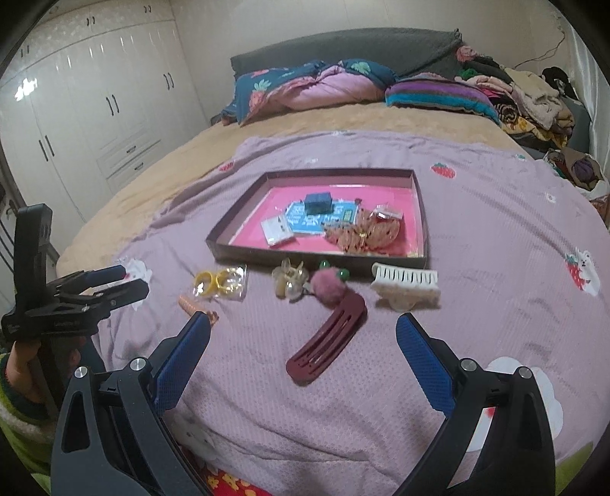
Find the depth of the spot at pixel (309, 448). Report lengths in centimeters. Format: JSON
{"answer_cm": 15.4}
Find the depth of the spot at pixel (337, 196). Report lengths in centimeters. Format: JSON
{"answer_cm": 41.4}
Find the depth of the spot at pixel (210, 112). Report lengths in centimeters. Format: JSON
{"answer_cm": 241.6}
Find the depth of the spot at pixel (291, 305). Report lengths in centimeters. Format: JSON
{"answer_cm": 26.6}
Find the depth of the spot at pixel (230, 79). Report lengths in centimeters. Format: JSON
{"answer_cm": 202.9}
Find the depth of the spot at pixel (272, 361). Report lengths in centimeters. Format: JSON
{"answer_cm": 21.8}
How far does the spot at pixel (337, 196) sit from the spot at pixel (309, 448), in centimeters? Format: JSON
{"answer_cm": 38.3}
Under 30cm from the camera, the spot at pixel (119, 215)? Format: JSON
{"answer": false}
